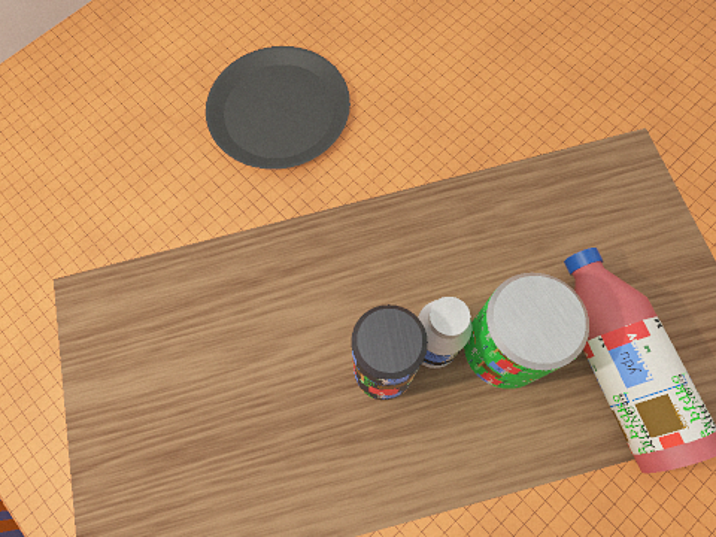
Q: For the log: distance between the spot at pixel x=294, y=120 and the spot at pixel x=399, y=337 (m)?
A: 0.313 m
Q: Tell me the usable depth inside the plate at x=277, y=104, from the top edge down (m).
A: 0.009 m
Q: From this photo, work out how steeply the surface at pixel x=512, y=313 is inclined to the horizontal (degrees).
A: 0°
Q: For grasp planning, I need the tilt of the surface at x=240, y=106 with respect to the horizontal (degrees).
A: 0°
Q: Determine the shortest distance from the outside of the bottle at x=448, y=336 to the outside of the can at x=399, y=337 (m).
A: 0.005 m
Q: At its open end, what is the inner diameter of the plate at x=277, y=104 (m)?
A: 0.150 m
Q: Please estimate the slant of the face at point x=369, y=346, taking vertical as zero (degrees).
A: 90°
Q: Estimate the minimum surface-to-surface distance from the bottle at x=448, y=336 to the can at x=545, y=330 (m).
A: 0.005 m
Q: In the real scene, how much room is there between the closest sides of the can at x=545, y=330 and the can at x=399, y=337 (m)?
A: 0.049 m
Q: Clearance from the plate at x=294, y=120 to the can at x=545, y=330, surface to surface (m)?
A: 0.225 m
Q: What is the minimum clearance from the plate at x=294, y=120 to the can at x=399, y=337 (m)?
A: 0.197 m
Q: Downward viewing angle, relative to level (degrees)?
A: 71°
